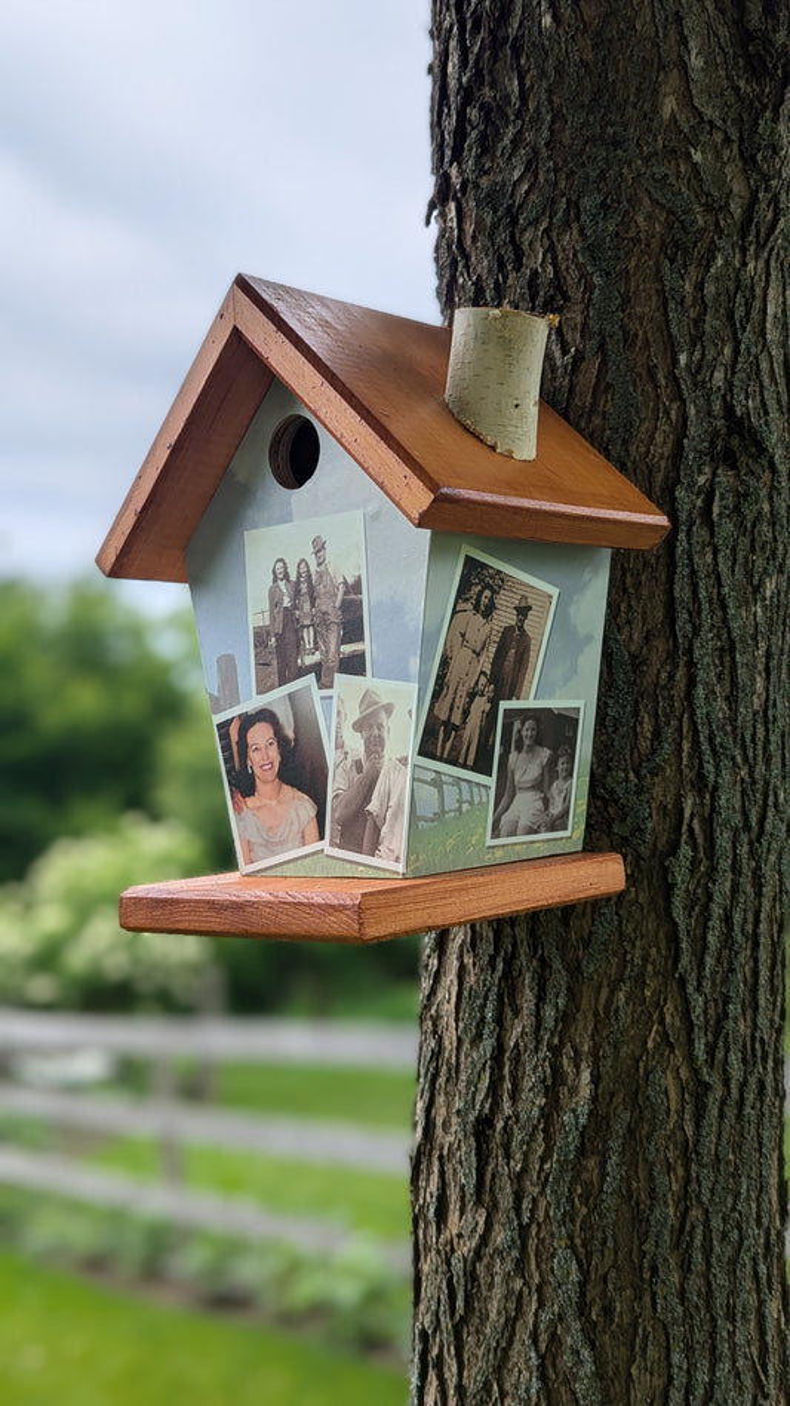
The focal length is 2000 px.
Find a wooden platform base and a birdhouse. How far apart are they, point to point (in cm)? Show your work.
Wooden platform base: pixel (365, 899), depth ≈ 76.8 cm
Birdhouse: pixel (378, 628), depth ≈ 82.5 cm
Offset in the image plane ≈ 10.6 cm
Depth offset = 82.5 − 76.8 = 5.7 cm
Total distance = √(offset in the image plane² + depth offset²) = √(10.6² + 5.7²) = 12.0 cm
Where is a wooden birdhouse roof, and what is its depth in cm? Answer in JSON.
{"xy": [372, 426], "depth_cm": 79.5}
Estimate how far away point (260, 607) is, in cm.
87.7
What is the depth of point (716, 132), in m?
0.941
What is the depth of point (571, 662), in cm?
89.4
